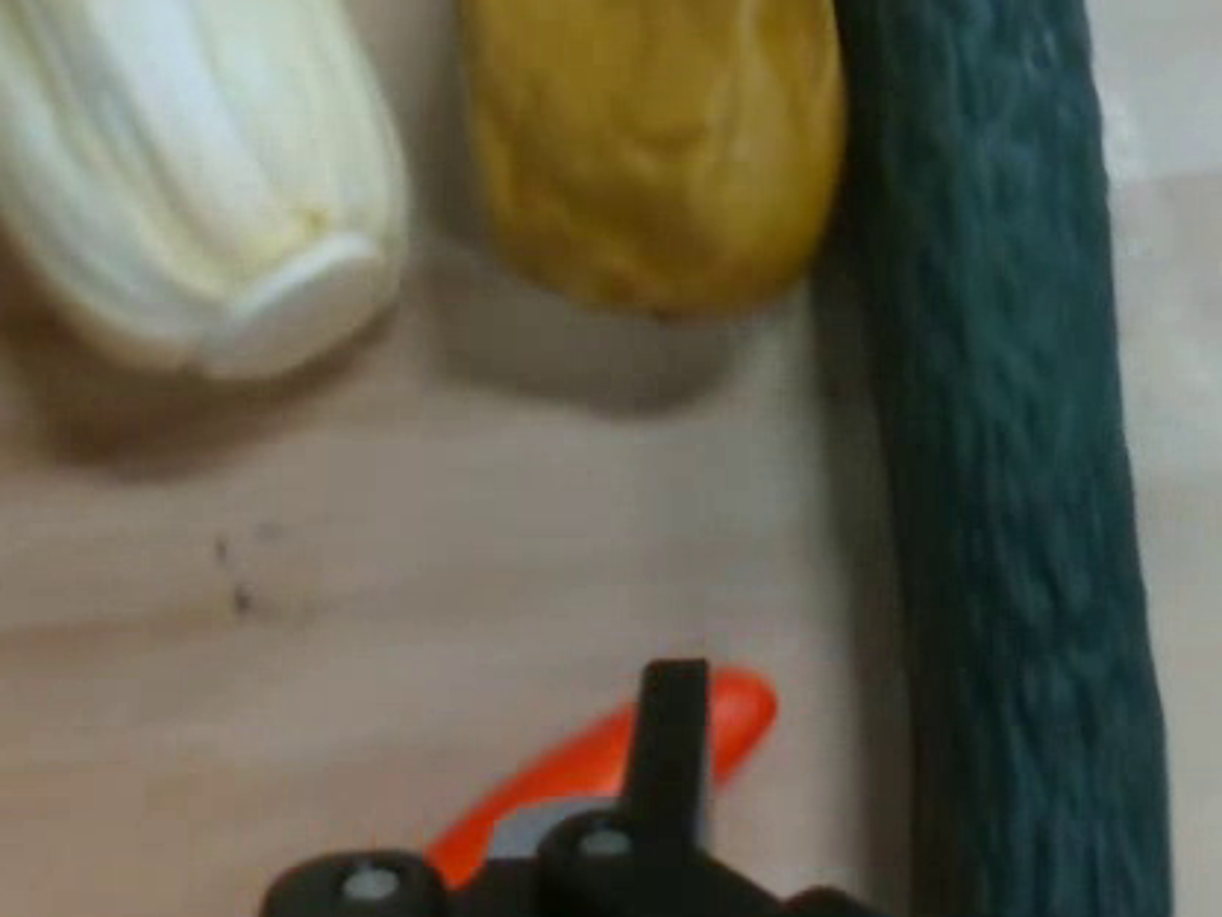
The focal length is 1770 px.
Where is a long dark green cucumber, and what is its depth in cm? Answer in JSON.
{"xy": [979, 227], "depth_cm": 24.1}
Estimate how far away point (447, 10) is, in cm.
28.7
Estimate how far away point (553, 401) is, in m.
0.274
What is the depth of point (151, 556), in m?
0.267
